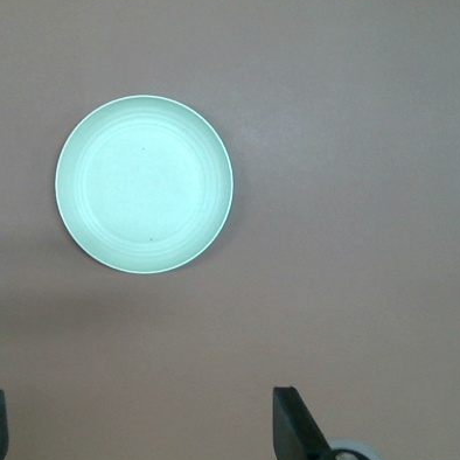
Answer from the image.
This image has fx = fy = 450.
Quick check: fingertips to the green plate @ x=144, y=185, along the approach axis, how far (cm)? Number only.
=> 43.6
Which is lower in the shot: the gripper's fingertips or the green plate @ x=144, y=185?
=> the gripper's fingertips
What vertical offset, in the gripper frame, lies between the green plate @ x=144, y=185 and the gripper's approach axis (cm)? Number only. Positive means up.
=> +7.2
